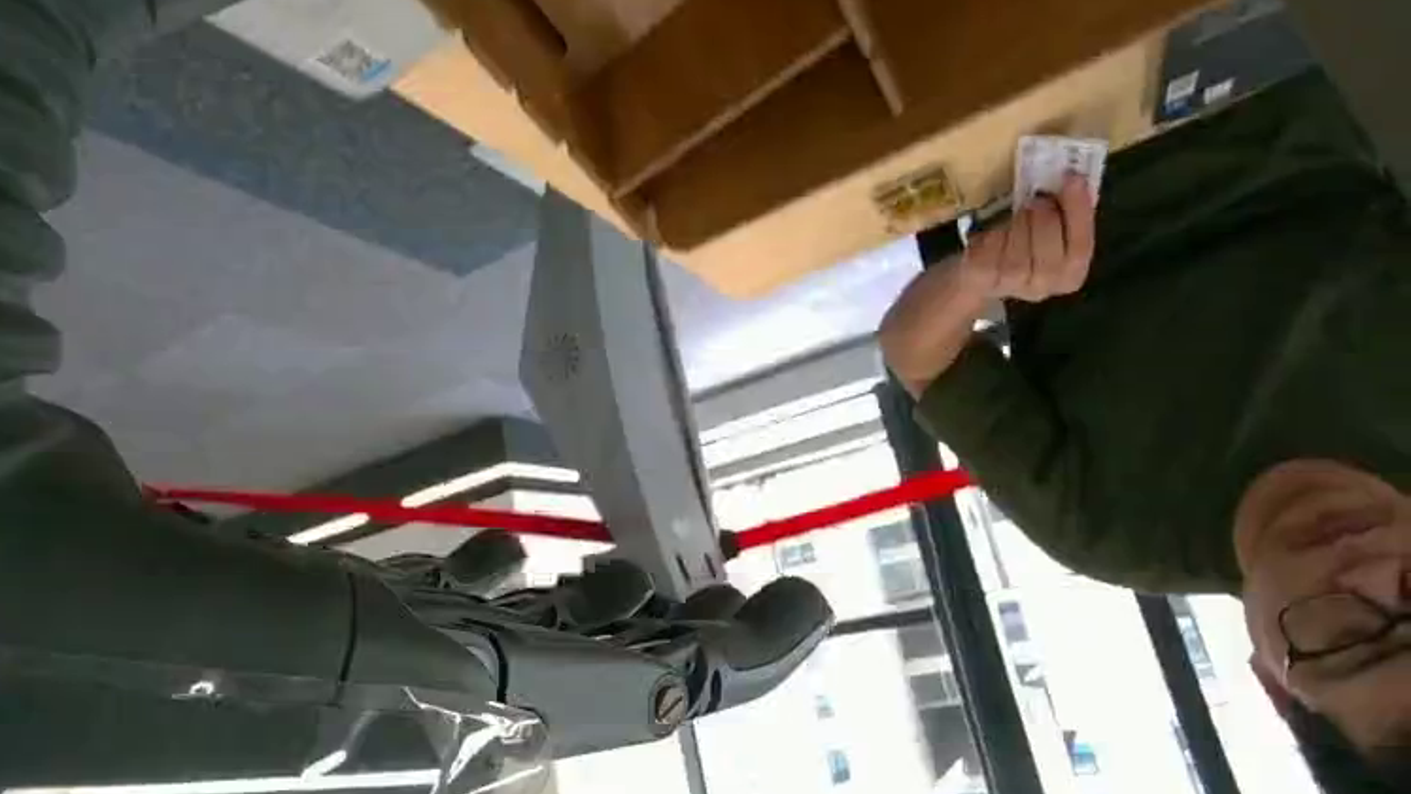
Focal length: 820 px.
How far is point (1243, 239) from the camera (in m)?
0.731
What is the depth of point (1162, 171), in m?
0.774
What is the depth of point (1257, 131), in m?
0.736
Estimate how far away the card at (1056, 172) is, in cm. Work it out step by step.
Physical span ≈ 6.3 cm
Edge pixels: (1015, 172), (1102, 172)
Apparent span = 1102 - 1015 = 87 px
Distance from the camera = focal length * physical span / apparent span = 820 * 6.3 / 87 = 59.4 cm
